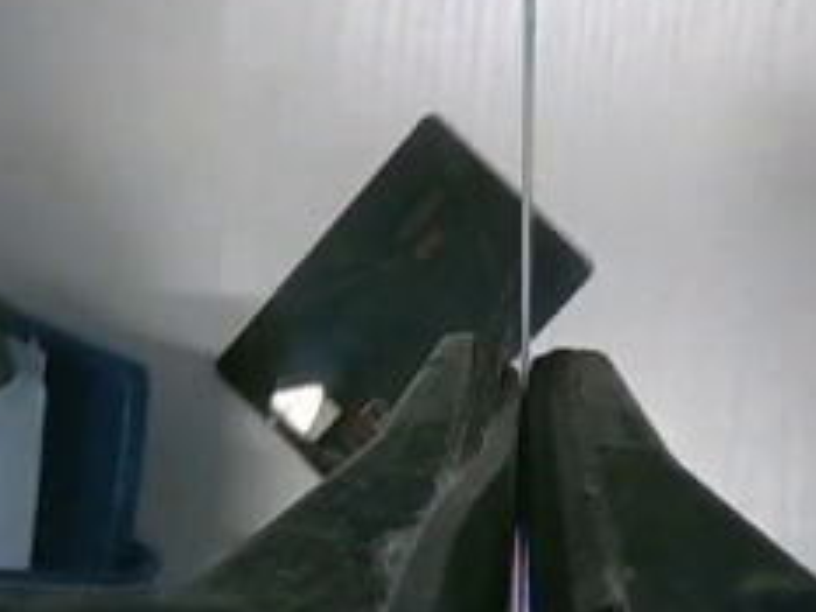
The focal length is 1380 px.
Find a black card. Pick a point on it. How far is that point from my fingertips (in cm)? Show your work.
Where the fingertips would meet: pixel (524, 365), depth: about 14.9 cm
Black card: pixel (411, 271), depth: about 32.1 cm
Ahead = object depth - fingertip depth = 32.1 - 14.9 = 17.2 cm
Right of the fingertips: about -2.9 cm
Down from the fingertips: about 0.0 cm
Straight-line distance = sqrt(ahead^2 + right^2 + down^2) = sqrt(17.2^2 + (-2.9)^2 + 0.0^2) = 17.4 cm
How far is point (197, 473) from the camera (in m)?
0.340
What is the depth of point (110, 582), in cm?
30.5
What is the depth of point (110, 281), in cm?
34.4
